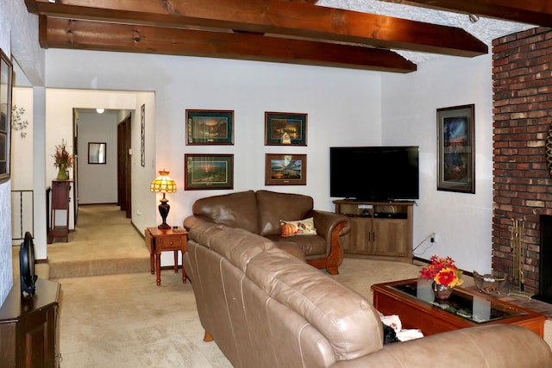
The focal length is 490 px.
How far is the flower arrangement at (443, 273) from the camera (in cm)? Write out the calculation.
Opposite edges: (419, 273), (461, 273)
True size ≈ 30.8 cm
Apparent size = 461 - 419 = 42 px
Distance from the camera = focal length × true size / apparent size = 490 × 30.8 / 42 = 359.3 cm
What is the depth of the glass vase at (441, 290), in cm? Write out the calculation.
Opposite edges: (431, 284), (452, 291)
True size ≈ 16.1 cm
Apparent size = √((452 - 431)² + (291 - 284)²) = 22 px
Distance from the camera = focal length × true size / apparent size = 490 × 16.1 / 22 = 358.6 cm
